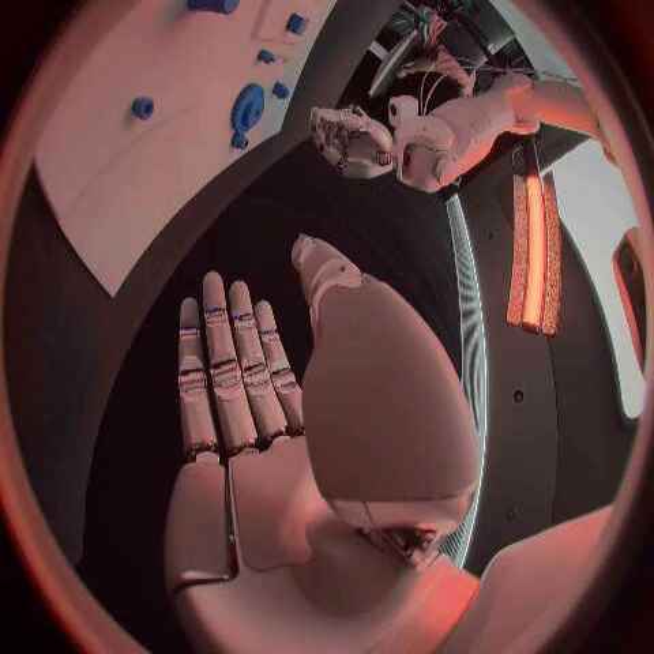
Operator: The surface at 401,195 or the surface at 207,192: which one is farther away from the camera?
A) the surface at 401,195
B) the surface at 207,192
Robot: A
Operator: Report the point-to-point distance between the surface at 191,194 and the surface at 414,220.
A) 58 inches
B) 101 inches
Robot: A
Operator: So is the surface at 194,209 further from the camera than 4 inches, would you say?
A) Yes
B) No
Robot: A
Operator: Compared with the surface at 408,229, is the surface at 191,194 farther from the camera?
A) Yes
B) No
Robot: B
